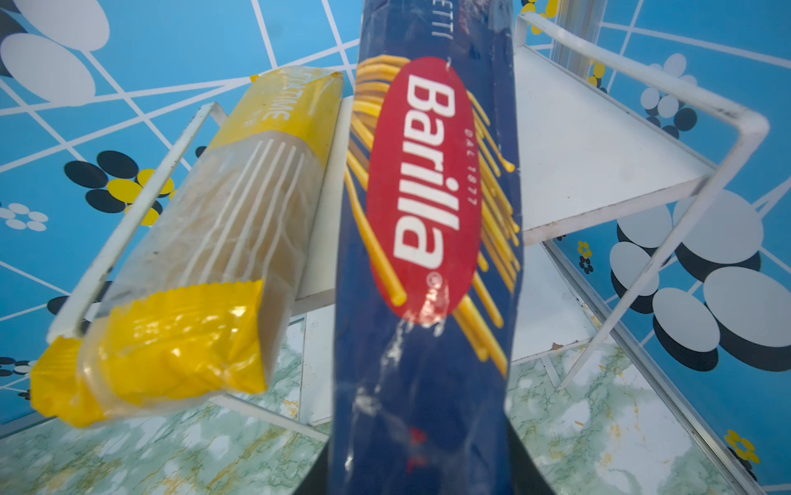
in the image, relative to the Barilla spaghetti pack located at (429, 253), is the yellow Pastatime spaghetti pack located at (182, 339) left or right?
Left
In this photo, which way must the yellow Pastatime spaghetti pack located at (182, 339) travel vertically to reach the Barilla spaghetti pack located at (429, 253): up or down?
Up
